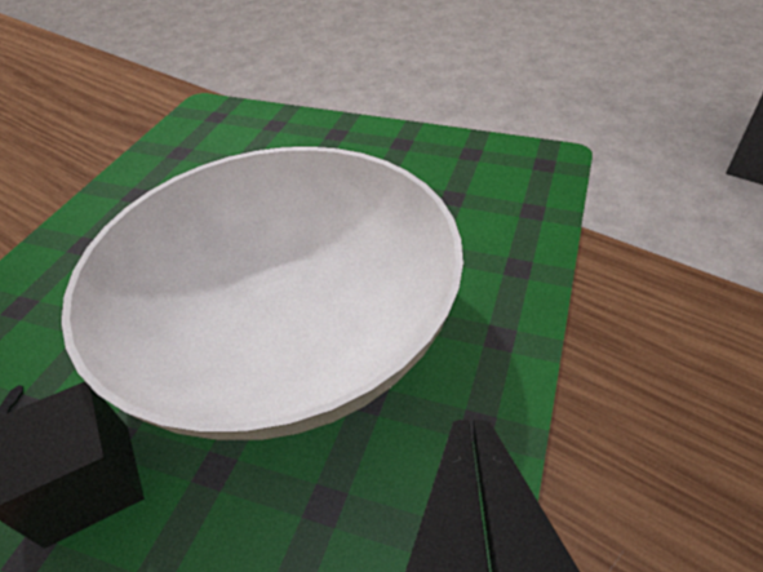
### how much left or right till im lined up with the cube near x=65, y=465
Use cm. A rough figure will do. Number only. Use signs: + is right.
-14

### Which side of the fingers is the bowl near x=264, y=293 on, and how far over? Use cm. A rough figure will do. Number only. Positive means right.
-10

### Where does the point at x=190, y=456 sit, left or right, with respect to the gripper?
left

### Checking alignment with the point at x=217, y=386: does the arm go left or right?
left

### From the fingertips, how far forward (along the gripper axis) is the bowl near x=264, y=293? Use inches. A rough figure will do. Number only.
6

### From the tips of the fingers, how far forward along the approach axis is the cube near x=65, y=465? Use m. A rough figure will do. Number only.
0.05

